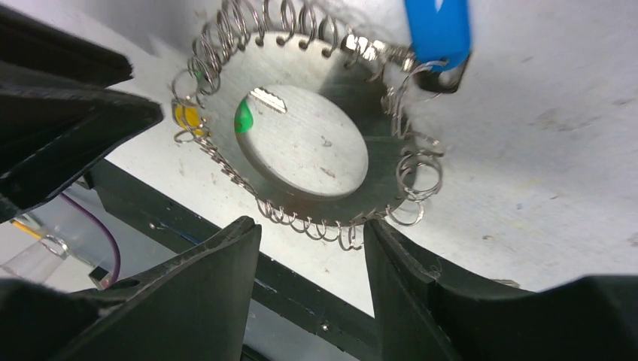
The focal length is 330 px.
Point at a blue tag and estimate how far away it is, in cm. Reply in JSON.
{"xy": [437, 16], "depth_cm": 12.2}
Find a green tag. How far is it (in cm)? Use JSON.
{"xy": [242, 114], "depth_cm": 20.4}
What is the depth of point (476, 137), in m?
0.152
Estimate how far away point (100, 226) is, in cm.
49.7
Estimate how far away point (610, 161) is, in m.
0.134
